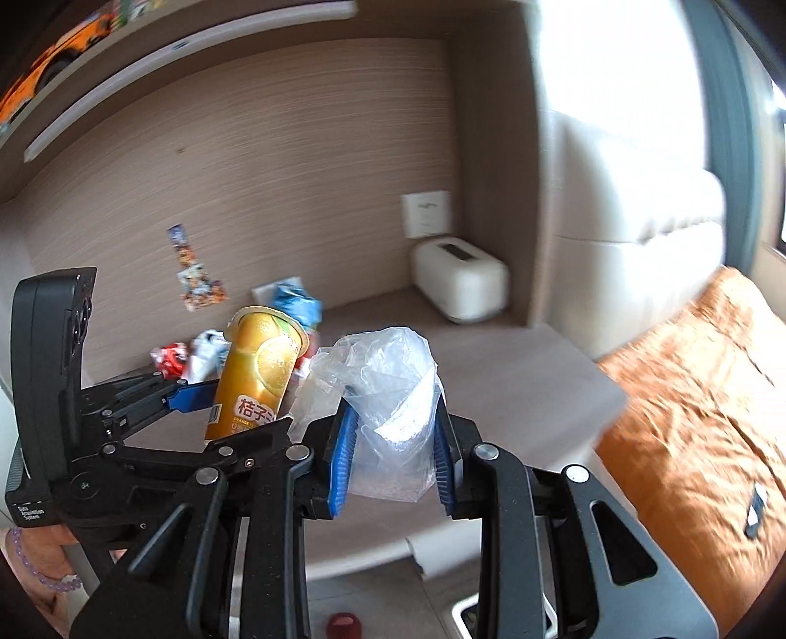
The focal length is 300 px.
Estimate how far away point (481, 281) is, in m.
0.444
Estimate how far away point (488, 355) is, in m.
0.417
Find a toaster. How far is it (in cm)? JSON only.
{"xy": [465, 282], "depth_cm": 44.1}
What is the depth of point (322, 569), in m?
0.211
